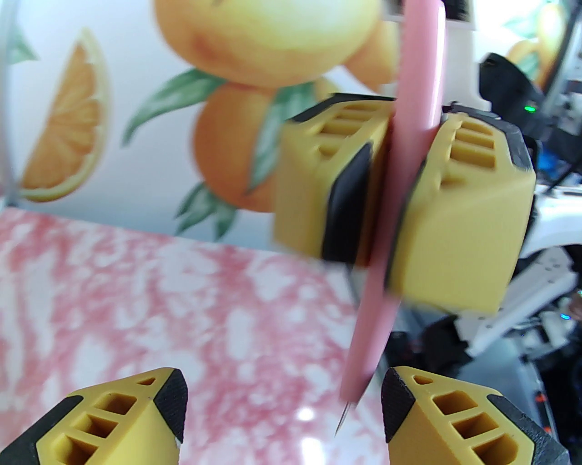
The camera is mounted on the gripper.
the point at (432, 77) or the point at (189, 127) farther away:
point at (189, 127)
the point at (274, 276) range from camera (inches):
20.9
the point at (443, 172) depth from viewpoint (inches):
1.9
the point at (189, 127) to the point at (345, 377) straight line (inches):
17.1
